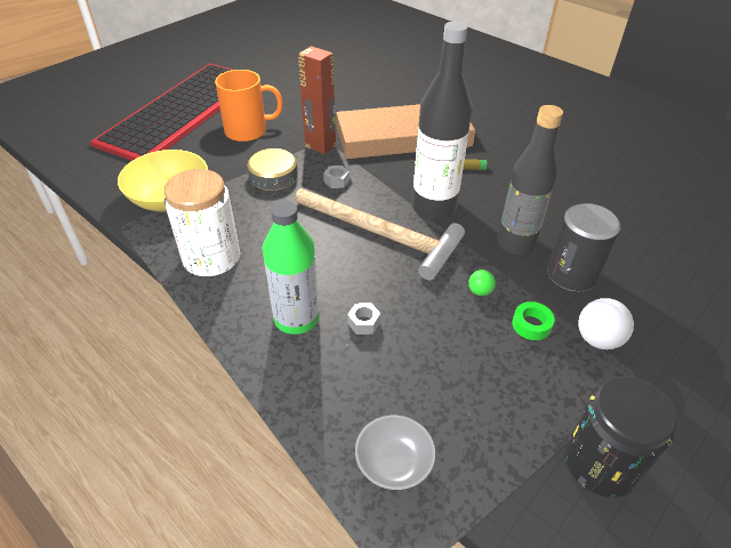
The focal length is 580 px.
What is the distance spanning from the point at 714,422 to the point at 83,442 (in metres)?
1.590

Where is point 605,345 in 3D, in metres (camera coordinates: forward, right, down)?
(0.738, 0.306, 0.091)

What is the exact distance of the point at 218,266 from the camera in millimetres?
842

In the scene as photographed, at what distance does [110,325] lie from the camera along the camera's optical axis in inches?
77.18

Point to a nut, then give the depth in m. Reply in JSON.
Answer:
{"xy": [336, 176], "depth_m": 0.999}

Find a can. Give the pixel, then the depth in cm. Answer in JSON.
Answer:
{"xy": [272, 169], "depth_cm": 98.6}

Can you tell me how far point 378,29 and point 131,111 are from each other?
0.654 m

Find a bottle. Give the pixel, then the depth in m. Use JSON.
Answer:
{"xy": [531, 186], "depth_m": 0.805}

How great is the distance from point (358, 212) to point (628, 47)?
1.344 m

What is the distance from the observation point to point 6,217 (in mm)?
2346

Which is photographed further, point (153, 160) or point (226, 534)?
point (226, 534)

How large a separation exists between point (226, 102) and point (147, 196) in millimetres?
229

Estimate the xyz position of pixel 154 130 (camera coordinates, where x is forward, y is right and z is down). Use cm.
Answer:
(110.1, -40.0, -27.2)

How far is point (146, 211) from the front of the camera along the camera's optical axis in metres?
0.961

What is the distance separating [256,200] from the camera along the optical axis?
3.226 ft

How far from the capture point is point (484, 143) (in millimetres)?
1114

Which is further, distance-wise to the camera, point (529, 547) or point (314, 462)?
point (314, 462)

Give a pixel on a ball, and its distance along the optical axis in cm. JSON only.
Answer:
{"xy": [481, 282], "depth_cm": 81.0}

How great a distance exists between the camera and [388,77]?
129.5cm

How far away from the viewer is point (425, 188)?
0.917 m

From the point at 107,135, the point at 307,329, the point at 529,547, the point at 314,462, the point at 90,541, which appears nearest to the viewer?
the point at 529,547
